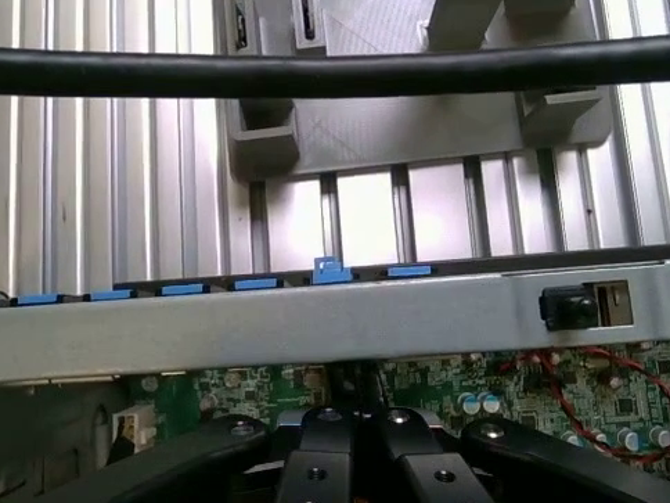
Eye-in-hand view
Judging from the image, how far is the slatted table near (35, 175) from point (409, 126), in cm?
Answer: 21.4
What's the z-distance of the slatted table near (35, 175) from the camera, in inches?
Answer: 11.9
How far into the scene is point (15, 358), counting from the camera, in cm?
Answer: 12.1
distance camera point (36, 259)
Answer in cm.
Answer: 29.6
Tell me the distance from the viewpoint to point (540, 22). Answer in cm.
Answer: 30.2
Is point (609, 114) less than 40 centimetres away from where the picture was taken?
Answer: yes
